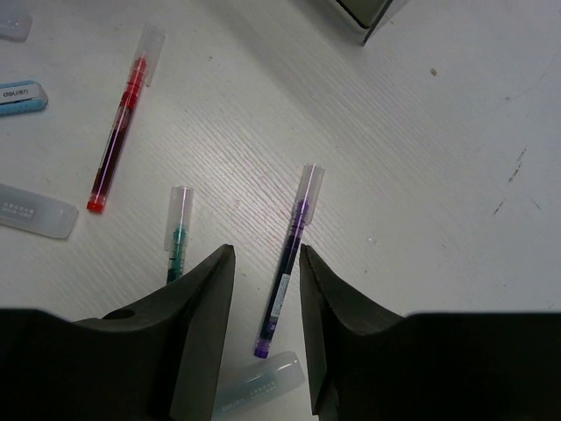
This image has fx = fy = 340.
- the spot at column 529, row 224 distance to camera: 288 millimetres
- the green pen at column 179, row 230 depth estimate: 234 millimetres
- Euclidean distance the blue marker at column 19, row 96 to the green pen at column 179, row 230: 135 millimetres
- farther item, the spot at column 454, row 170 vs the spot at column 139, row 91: the spot at column 454, row 170
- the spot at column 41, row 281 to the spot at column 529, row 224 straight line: 373 millimetres
